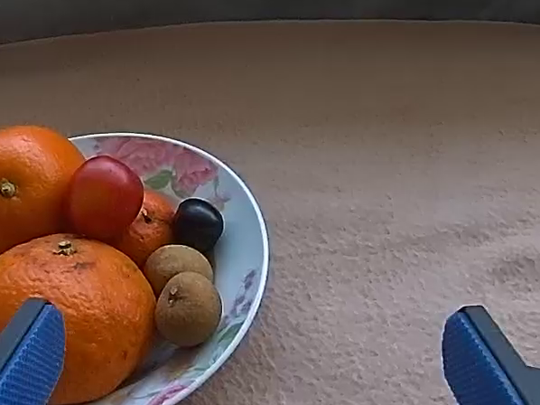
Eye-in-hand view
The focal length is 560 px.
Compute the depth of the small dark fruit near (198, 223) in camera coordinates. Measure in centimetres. About 24.2 centimetres
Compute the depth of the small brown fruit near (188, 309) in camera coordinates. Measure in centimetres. About 19.8 centimetres
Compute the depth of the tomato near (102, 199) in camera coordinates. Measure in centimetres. About 22.0 centimetres
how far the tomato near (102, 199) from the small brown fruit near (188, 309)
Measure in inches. About 2.3 inches
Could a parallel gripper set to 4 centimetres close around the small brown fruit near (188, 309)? Yep
